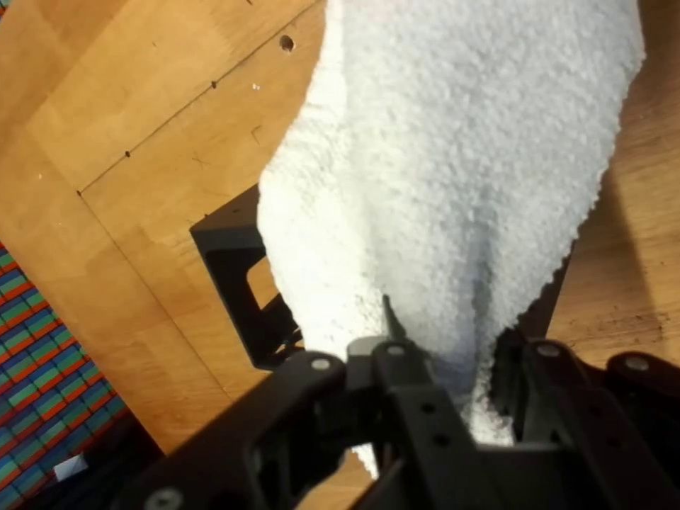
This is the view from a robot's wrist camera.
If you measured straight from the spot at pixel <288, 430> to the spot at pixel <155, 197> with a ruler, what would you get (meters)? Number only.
0.39
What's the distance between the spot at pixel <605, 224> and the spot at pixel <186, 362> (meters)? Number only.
0.44
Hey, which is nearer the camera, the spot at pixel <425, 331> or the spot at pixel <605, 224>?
spot at pixel <425, 331>
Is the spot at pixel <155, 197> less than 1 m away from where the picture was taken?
Yep.
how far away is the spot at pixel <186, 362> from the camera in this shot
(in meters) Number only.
0.56
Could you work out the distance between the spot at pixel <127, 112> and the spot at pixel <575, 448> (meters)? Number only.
0.41
